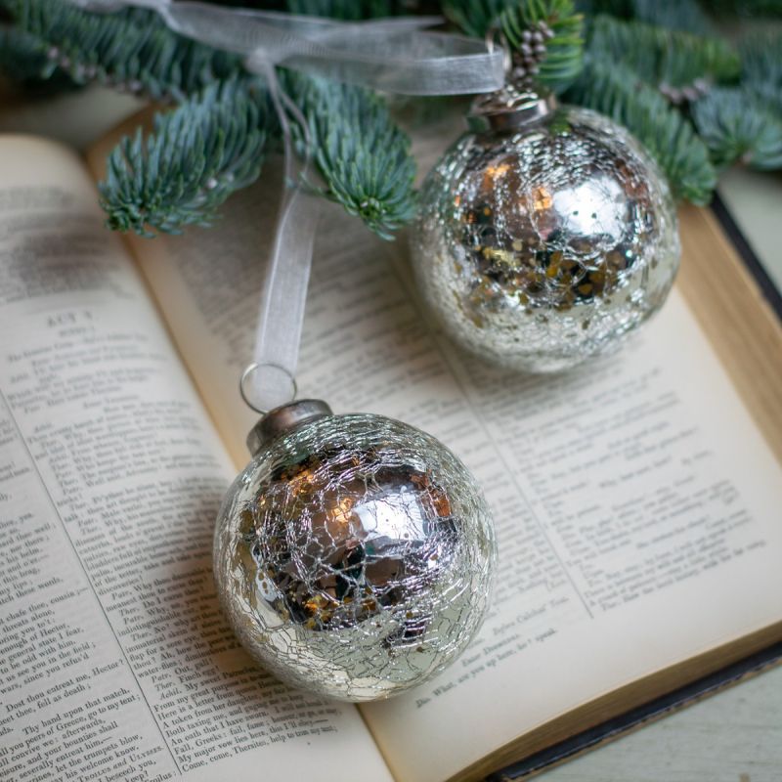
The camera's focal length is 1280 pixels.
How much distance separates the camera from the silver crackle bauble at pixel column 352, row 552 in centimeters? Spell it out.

thirty centimetres

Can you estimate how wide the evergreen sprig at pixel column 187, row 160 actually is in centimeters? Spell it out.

three centimetres

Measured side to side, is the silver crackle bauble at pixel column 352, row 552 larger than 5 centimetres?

yep

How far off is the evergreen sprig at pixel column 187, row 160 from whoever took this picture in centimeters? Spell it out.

thirty-five centimetres

